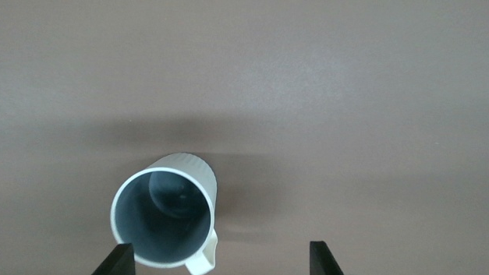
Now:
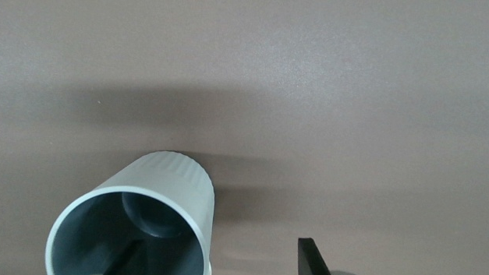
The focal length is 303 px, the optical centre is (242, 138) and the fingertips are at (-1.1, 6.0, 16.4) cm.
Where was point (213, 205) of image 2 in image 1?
[216, 191]
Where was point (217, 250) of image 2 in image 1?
[221, 225]
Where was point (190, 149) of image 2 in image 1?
[198, 150]
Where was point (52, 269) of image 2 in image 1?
[115, 223]
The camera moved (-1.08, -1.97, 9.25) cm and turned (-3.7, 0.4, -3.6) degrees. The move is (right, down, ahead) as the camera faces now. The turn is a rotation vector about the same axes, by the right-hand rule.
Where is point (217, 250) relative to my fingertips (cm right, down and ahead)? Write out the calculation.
Same point in image 1: (221, 225)
Lens distortion: small
Corrected for the turn = (221, 225) rotated by (3.7, -0.4, 3.6) degrees = (214, 203)
Parallax in y = 203 - 250 = -47 px
Pixels from centre = 203 - 138 = 65 px
Depth = (focal length * move down - pixels from centre * move ahead) / parallax = (303 * (-1.97) - 65 * 9.25) / (-47) = (-596.91 - 601.25) / (-47) = -1198.16 / (-47) = 25.5 cm
Right of the camera = (x - centre x) * depth / focal length = (217 - 242) * 25.5 / 303 = -2.1 cm
Down from the camera = (y - centre y) * depth / focal length = (250 - 138) * 25.5 / 303 = 9.4 cm
From the fingertips = (right, down, depth) - fingertips = (-2.1, 9.4, 25.5) - (-1.1, 6.0, 16.4) = (-1.0, 3.4, 9.1) cm
Would the fingertips close on that exact spot? no
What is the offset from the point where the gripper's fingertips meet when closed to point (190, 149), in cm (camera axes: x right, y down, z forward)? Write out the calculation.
Same point in image 1: (198, 150)
Lens distortion: small
Corrected for the turn = (198, 150) rotated by (3.7, -0.4, 3.6) degrees = (196, 128)
Parallax in y = 128 - 149 = -21 px
Pixels from centre = 128 - 138 = -10 px
Depth = (focal length * move down - pixels from centre * move ahead) / parallax = (303 * (-1.97) - (-10) * 9.25) / (-21) = (-596.91 - (-92.5)) / (-21) = -504.41 / (-21) = 24.0 cm
Right of the camera = (x - centre x) * depth / focal length = (190 - 242) * 24.0 / 303 = -4.1 cm
Down from the camera = (y - centre y) * depth / focal length = (149 - 138) * 24.0 / 303 = 0.9 cm
From the fingertips = (right, down, depth) - fingertips = (-4.1, 0.9, 24.0) - (-1.1, 6.0, 16.4) = (-3.0, -5.1, 7.6) cm
Would the fingertips close on that exact spot? no
